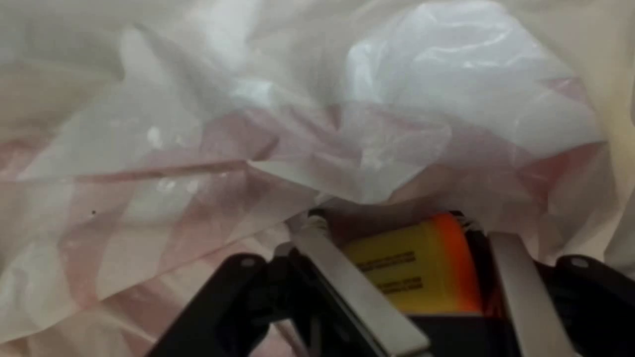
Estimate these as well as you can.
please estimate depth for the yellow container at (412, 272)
The depth is 12.6 cm.

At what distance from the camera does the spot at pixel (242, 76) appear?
Estimated at 13.4 cm.

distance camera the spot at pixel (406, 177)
Looks like 14.6 cm.

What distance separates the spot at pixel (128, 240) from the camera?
Looks like 15.8 cm.

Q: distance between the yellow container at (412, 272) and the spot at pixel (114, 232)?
It comes to 12.5 cm.

